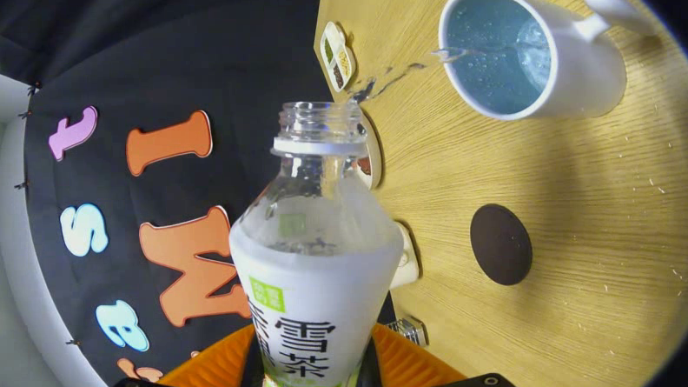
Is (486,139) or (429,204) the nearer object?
(486,139)

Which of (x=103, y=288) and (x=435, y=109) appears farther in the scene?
(x=103, y=288)

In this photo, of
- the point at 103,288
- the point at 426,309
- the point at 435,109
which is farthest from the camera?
the point at 103,288

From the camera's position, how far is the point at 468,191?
34.2 centimetres

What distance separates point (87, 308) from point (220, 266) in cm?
64.8

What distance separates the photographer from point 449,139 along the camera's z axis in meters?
0.352

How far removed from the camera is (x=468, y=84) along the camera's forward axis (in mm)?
148

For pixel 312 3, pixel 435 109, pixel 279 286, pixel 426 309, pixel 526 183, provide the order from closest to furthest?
pixel 279 286 → pixel 526 183 → pixel 435 109 → pixel 426 309 → pixel 312 3

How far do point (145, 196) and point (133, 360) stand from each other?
27.87 inches

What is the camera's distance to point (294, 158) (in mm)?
86

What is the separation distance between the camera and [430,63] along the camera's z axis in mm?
322

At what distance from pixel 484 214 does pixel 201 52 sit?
99.5 centimetres

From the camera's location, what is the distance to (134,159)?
2.371 ft

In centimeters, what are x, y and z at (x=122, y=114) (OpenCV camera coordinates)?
(-75.5, -33.1, 73.3)

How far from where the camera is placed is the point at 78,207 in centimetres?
67.5

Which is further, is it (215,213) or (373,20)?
(215,213)

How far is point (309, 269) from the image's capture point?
0.241ft

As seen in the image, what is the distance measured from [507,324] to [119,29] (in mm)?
1642

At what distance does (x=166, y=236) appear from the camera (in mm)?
700

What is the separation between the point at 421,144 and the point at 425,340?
18.74 inches

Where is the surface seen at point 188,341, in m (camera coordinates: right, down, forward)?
(-0.471, 0.529, 0.675)

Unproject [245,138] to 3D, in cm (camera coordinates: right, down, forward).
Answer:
(-28.0, -18.3, 77.1)

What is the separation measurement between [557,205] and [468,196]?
144 millimetres
